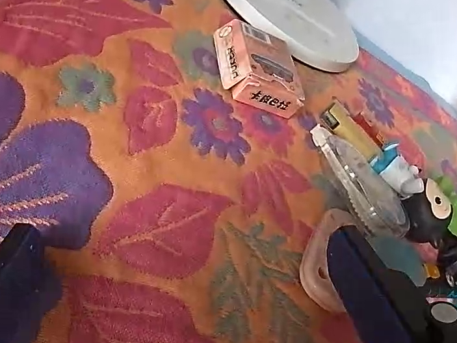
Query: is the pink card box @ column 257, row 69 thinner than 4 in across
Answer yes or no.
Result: Yes
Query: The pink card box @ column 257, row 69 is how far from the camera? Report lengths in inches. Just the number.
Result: 8.4
